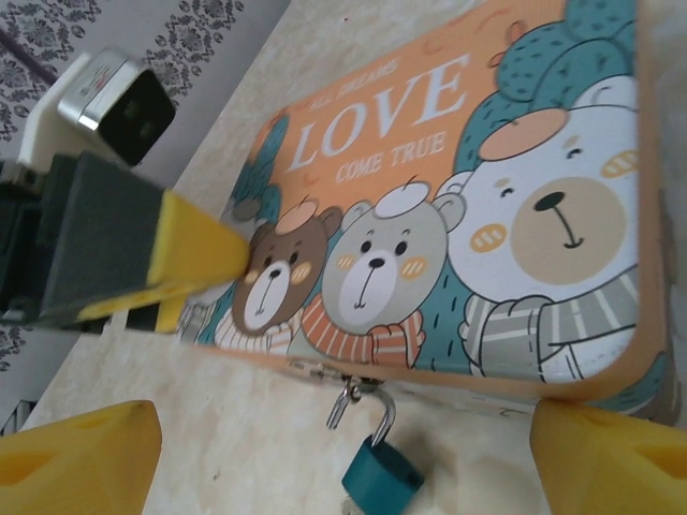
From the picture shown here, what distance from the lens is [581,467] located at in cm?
7.7

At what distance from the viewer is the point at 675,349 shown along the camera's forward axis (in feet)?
0.409

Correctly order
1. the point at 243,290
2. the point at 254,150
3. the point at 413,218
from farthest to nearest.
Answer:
the point at 254,150
the point at 243,290
the point at 413,218

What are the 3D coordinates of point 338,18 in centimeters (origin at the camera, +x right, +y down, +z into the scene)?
(-0.5, -25.4, 43.7)

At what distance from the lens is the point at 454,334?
3.69 inches

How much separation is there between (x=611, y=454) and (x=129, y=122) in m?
0.222

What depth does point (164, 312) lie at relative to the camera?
8.61 inches

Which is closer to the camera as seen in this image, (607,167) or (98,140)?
(607,167)

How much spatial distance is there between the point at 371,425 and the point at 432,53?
0.497 ft

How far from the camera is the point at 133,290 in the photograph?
0.461 feet

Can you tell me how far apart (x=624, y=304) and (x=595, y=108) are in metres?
0.048

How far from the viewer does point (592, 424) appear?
0.252 feet

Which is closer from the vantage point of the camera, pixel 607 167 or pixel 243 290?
pixel 607 167

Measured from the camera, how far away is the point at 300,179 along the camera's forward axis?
0.173 meters

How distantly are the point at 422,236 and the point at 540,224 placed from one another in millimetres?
31

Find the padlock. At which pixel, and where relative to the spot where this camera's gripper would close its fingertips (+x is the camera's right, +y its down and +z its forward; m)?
(382,481), offset (0.013, 0.039, 0.049)

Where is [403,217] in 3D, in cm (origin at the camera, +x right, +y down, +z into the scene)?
(1.7, -1.3, 12.2)

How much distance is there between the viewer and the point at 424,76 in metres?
0.147
